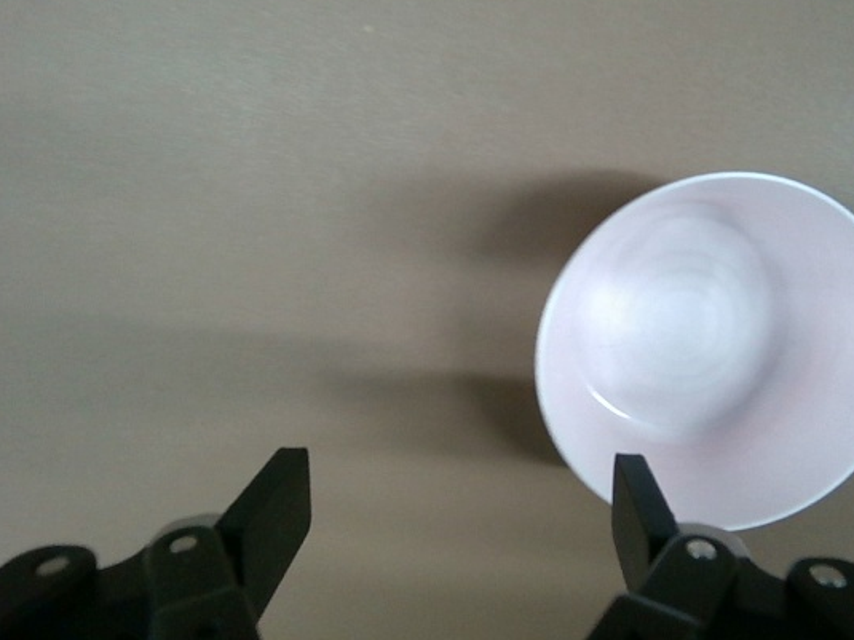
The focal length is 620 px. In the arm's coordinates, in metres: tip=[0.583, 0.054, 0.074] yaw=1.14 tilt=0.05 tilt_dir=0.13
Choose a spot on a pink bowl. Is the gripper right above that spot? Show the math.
Pink bowl: pixel (723, 348)
Going straight down, the gripper lands at: (468, 400)
Error right in the picture ~ 0.096 m
Error up in the picture ~ 0.020 m
Picture right, in the arm's axes = (cos(yaw), sin(yaw)) = (cos(1.14), sin(1.14)) = (0.418, 0.909)
Picture up, in the arm's axes = (-sin(yaw), cos(yaw)) = (-0.909, 0.418)
Move = error right * picture right + error up * picture up = 0.096 * (0.418, 0.909) + 0.020 * (-0.909, 0.418) = (0.022, 0.096) m
Target = tip + move = (0.583, 0.054) + (0.022, 0.096) = (0.605, 0.150) m
Length of the move = sqrt(0.022**2 + 0.096**2) = 0.098 m
Lined up (within 0.02 m)? 0.098 >= 0.02, so no
